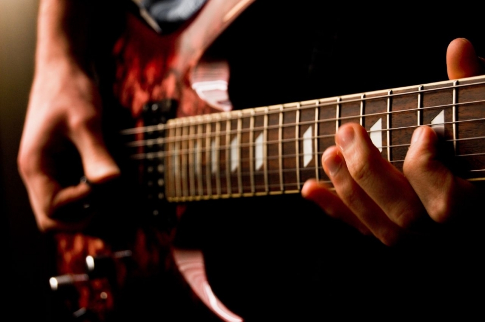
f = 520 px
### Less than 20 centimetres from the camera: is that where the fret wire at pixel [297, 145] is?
No

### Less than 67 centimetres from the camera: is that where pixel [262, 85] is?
Yes

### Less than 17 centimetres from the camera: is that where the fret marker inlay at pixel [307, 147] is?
No

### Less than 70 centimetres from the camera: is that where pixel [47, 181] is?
Yes

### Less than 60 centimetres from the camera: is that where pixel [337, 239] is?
Yes

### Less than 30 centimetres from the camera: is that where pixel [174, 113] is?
No

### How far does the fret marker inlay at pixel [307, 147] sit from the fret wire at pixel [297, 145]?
~0.7 centimetres

